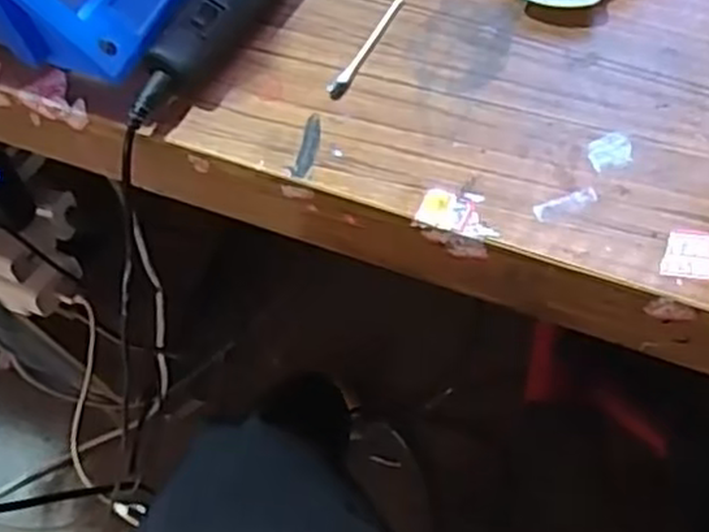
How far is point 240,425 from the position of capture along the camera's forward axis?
49.4 centimetres

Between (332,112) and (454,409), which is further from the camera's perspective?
(454,409)

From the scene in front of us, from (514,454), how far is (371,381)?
202 millimetres

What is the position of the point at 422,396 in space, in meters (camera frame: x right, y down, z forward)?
(0.085, 0.163, 1.035)

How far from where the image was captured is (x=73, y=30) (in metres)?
0.32

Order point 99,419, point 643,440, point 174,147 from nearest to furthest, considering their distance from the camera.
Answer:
point 174,147, point 643,440, point 99,419

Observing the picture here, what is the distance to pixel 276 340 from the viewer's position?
3.561ft

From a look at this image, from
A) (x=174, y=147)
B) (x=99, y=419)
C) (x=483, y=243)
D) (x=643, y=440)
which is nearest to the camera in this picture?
(x=483, y=243)

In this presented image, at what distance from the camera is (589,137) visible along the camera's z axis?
1.046 feet

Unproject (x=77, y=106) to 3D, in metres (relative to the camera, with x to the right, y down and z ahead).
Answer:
(-0.118, -0.069, 0.355)

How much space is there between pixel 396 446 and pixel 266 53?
29.14 inches

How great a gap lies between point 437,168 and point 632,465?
0.74 meters

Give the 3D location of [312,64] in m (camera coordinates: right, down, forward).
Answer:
(-0.018, -0.087, 0.352)

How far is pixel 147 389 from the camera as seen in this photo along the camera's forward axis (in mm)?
1050

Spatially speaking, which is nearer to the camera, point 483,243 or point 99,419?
point 483,243

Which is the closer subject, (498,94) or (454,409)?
(498,94)

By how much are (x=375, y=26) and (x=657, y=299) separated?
0.551ft

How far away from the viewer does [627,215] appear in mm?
301

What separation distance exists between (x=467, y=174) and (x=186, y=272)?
2.681ft

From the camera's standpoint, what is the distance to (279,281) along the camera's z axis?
42.60 inches

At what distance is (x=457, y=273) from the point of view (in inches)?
13.18

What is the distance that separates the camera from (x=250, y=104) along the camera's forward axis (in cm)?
34.4

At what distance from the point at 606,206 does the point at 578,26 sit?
0.303 feet
